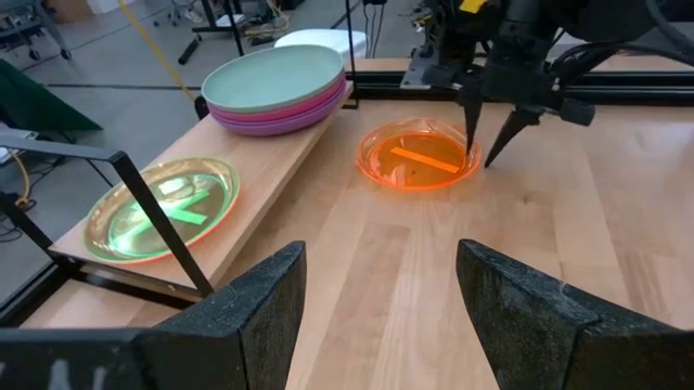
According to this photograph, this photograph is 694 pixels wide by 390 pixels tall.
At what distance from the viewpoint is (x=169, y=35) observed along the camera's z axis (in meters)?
4.683

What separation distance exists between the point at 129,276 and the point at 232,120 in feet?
0.700

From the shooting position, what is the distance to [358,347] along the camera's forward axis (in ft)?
0.936

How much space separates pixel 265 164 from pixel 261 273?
35.4cm

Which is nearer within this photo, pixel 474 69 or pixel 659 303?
pixel 659 303

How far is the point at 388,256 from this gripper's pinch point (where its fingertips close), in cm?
24.7

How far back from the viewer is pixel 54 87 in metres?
3.642

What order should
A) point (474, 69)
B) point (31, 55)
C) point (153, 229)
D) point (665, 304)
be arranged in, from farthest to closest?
point (31, 55) → point (474, 69) → point (153, 229) → point (665, 304)

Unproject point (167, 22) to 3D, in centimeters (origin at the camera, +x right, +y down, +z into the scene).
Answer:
(-263.2, -255.0, 502.4)

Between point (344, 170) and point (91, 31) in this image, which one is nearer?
point (344, 170)

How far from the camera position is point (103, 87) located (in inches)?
138.45

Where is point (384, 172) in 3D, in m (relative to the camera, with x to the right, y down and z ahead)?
(0.044, -0.033, 0.453)

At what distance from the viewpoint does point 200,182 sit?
39.4 centimetres

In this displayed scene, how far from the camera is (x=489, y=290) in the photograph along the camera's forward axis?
0.085 metres

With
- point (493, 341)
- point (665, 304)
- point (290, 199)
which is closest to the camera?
point (493, 341)

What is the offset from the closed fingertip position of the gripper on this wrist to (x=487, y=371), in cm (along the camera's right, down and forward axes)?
(9.2, 10.9, 14.9)

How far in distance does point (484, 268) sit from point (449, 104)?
52.1 centimetres

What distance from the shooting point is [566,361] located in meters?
0.060

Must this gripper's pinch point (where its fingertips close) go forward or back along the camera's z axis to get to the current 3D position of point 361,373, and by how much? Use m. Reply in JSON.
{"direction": "forward", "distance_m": 0.160}

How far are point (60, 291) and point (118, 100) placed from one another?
3485 mm

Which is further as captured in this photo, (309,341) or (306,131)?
(306,131)

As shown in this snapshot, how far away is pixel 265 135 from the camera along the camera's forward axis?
465 millimetres

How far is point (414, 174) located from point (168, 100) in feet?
10.500

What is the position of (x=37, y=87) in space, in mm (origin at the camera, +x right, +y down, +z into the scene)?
(-2090, -746, 2326)

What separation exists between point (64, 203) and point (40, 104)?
918 mm

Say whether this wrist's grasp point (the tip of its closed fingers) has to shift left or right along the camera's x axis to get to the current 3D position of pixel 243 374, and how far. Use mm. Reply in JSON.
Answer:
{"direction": "left", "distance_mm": 29}

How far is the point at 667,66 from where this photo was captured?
0.545m
